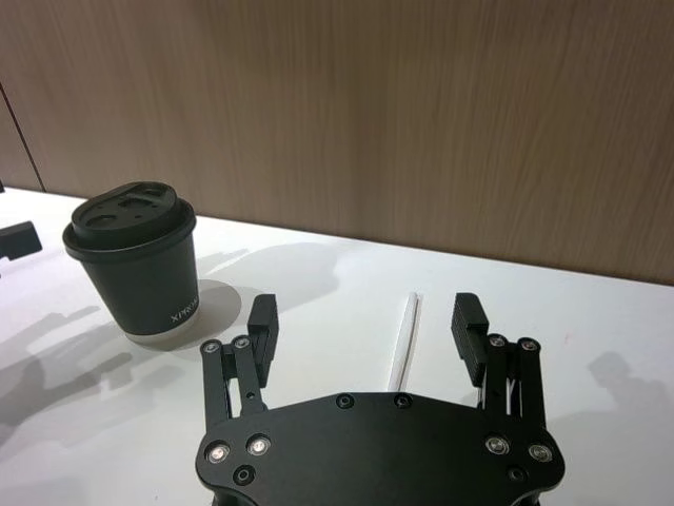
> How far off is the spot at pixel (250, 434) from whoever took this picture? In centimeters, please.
That's 11.3 cm.
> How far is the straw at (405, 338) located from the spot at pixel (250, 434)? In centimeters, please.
Close to 22.9 cm.
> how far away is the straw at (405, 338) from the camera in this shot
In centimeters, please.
Close to 32.8 cm.
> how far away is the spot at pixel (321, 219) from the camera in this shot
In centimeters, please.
Estimated at 45.6 cm.
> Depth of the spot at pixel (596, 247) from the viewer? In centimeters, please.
37.1 cm, roughly.
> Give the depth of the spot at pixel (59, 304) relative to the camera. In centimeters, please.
Its depth is about 37.4 cm.
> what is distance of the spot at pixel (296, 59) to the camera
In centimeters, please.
Close to 38.3 cm.
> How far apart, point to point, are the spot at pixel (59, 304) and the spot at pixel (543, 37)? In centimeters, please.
Somewhere around 46.6 cm.
